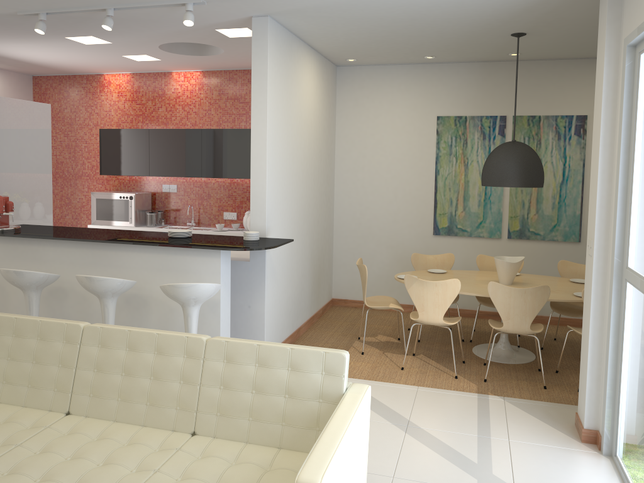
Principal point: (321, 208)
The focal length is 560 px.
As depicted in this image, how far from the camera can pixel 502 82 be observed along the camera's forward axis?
677cm

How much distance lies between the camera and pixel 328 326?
21.5 ft

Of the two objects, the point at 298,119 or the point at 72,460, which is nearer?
the point at 72,460

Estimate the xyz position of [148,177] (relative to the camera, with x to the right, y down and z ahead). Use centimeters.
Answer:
(-255, -45, 818)

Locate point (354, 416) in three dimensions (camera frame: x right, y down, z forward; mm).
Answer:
(146, 938, 2511)

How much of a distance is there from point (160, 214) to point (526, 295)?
5252mm

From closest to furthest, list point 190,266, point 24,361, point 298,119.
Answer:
1. point 24,361
2. point 190,266
3. point 298,119

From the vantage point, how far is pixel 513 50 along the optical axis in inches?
244

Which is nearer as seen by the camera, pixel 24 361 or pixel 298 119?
pixel 24 361

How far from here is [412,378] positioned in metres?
4.96

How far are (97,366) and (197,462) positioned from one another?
896 millimetres

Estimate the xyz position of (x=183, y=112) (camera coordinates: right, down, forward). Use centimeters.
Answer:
(-198, -138, 795)

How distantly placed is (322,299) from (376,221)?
1232 mm

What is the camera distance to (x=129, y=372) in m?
3.09

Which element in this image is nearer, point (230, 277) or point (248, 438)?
point (248, 438)

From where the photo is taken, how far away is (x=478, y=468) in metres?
3.48

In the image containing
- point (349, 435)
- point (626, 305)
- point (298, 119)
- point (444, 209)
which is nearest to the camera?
point (349, 435)

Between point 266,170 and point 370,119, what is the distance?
261 cm

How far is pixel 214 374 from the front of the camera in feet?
9.71

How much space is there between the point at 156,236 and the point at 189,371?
7.29ft

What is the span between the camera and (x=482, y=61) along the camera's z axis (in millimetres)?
6827

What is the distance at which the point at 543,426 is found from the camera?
4075 millimetres

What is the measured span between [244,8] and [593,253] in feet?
11.0
